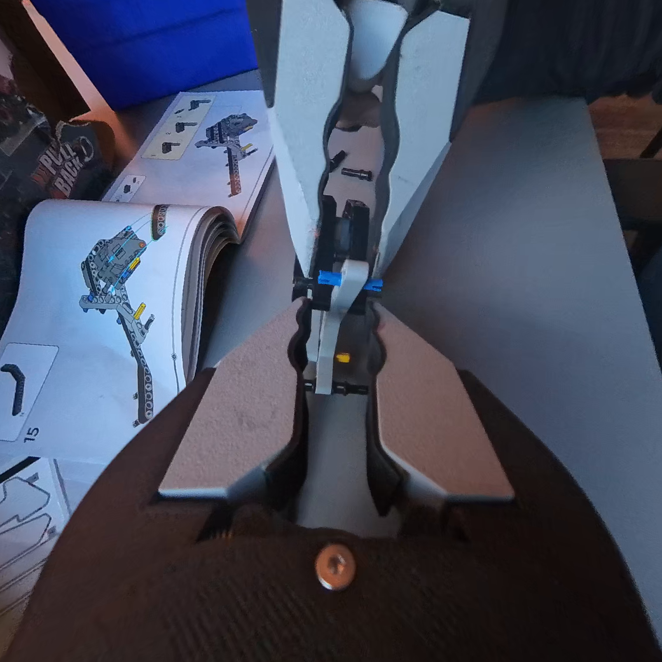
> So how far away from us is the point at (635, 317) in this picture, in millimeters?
183
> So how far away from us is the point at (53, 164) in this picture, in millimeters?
236
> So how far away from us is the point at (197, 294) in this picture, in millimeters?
188
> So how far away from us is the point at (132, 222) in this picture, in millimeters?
196
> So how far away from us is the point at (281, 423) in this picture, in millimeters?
78
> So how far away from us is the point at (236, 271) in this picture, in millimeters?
225
